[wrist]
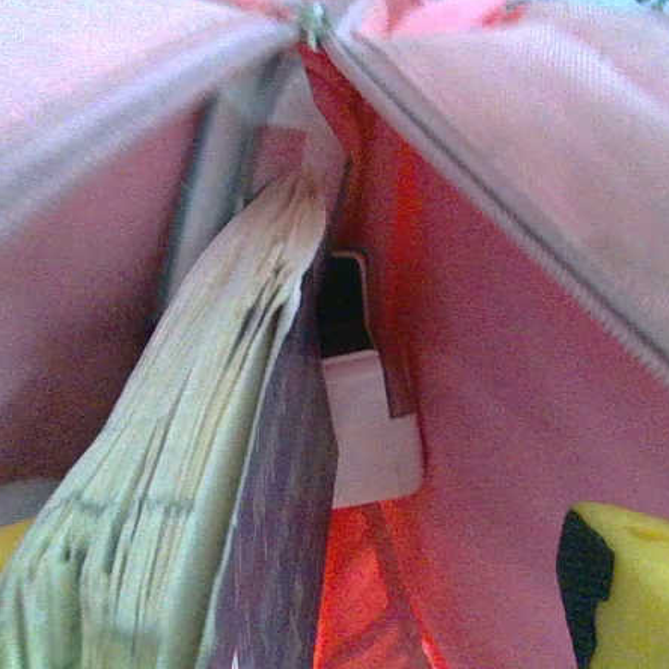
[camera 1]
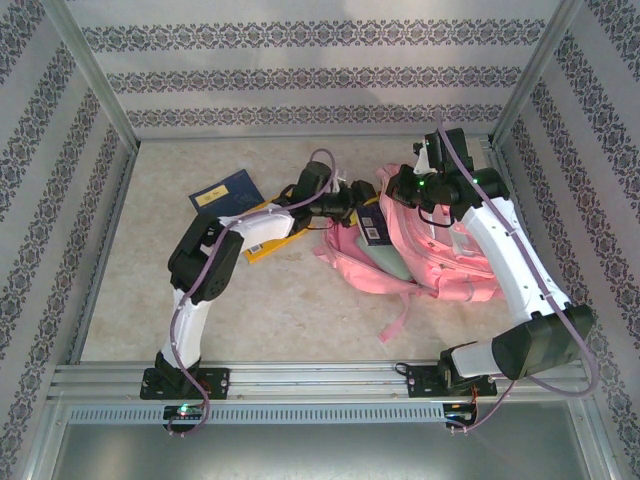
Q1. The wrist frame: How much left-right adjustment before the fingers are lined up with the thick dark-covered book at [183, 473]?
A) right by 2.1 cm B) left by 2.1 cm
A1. B) left by 2.1 cm

